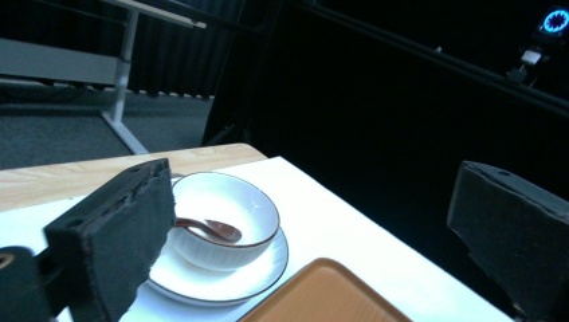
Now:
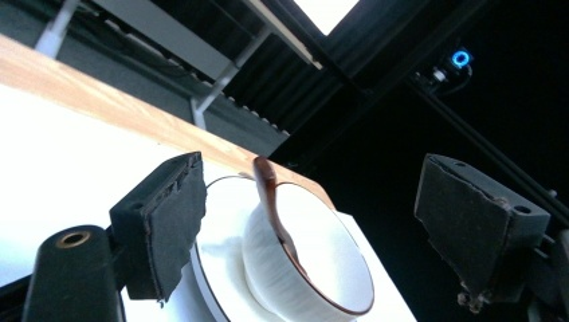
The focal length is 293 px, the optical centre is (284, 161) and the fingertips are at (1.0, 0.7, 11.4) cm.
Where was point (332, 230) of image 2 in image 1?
[240, 190]
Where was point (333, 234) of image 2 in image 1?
[240, 194]
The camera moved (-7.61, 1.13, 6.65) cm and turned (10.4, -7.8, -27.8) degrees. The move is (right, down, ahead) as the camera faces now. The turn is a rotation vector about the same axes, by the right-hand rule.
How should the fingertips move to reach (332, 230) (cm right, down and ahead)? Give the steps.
Same point in image 1: (240, 190)
Lens distortion: small
Without the rotation = (240, 190) rotated by (-10.4, 7.8, 27.8) degrees = (257, 227)
Shift in x = 257 − 332 = -75 px
Pixels from centre = 257 − 284 = -27 px
Depth = (focal length × move right − pixels from centre × move ahead) ÷ shift = (293 × (-7.61) − (-27) × 6.65) ÷ (-75) = (-2229.73 − (-179.55)) ÷ (-75) = -2050.18 ÷ (-75) = 27.3 cm
Right of the camera = (x − centre x) × depth ÷ focal length = (332 − 284) × 27.3 ÷ 293 = 4.5 cm
Down from the camera = (y − centre y) × depth ÷ focal length = (230 − 161) × 27.3 ÷ 293 = 6.4 cm
Offset = (right, down, depth) − fingertips = (4.5, 6.4, 27.3) − (1.0, 0.7, 11.4) = (3.5, 5.7, 15.9) cm
Would the fingertips close on that exact spot? no
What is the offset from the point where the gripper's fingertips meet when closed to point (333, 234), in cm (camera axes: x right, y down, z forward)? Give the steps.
Same point in image 1: (240, 194)
Lens distortion: small
Without the rotation = (240, 194) rotated by (-10.4, 7.8, 27.8) degrees = (255, 231)
Shift in x = 255 − 333 = -78 px
Pixels from centre = 255 − 284 = -29 px
Depth = (focal length × move right − pixels from centre × move ahead) ÷ shift = (293 × (-7.61) − (-29) × 6.65) ÷ (-78) = (-2229.73 − (-192.85)) ÷ (-78) = -2036.88 ÷ (-78) = 26.1 cm
Right of the camera = (x − centre x) × depth ÷ focal length = (333 − 284) × 26.1 ÷ 293 = 4.4 cm
Down from the camera = (y − centre y) × depth ÷ focal length = (234 − 161) × 26.1 ÷ 293 = 6.5 cm
Offset = (right, down, depth) − fingertips = (4.4, 6.5, 26.1) − (1.0, 0.7, 11.4) = (3.4, 5.8, 14.7) cm
Would the fingertips close on that exact spot? no
